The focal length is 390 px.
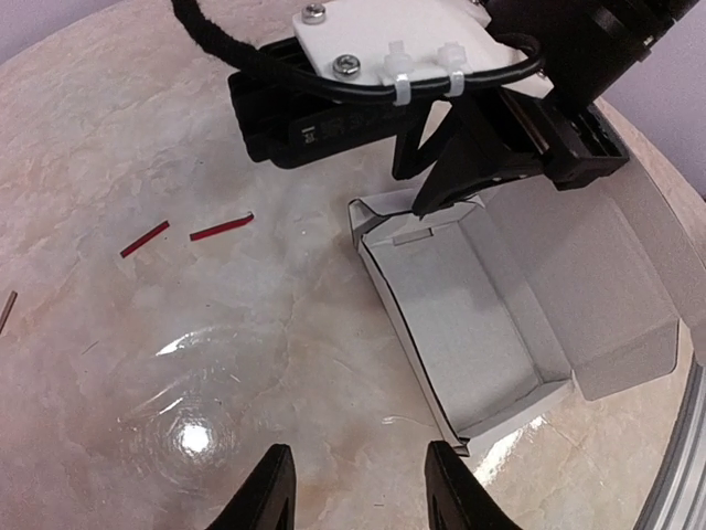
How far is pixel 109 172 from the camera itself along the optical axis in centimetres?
22.6

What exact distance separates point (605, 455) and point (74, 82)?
20.20 inches

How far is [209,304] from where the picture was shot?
0.201 m

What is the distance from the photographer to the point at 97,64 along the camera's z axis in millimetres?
274

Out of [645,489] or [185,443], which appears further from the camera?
[645,489]

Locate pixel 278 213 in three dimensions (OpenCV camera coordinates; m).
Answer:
(-0.047, -0.032, 0.235)

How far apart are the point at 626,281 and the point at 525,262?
2.52 inches

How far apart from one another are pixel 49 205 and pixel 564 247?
0.320 meters

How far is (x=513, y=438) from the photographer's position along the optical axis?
198mm

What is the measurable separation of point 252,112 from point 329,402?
0.476 ft

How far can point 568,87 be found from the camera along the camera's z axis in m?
0.112

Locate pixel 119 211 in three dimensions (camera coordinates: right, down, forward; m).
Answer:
(-0.149, -0.034, 0.215)

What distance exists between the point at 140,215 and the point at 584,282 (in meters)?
0.259

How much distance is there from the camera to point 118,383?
171 millimetres

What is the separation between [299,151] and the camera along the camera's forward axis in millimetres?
105

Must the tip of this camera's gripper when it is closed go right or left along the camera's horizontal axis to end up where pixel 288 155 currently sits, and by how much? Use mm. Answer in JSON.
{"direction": "left", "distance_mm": 20}

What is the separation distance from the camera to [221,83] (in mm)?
282

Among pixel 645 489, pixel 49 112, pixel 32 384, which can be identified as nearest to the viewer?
pixel 32 384

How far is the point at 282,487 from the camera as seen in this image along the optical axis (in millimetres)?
79

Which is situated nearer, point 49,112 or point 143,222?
point 143,222

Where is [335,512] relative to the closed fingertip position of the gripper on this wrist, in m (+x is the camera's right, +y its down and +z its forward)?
(-0.010, 0.070, 0.071)

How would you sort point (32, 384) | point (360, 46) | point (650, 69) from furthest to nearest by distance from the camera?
1. point (650, 69)
2. point (32, 384)
3. point (360, 46)

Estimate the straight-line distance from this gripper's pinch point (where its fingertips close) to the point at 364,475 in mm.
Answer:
99

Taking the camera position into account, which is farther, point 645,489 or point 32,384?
point 645,489

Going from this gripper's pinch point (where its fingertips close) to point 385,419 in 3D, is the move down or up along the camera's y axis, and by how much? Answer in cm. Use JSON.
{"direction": "down", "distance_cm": 2.9}

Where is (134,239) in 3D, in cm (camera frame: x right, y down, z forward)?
(-13.3, -1.6, 20.9)

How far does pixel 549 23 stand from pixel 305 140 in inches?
3.49
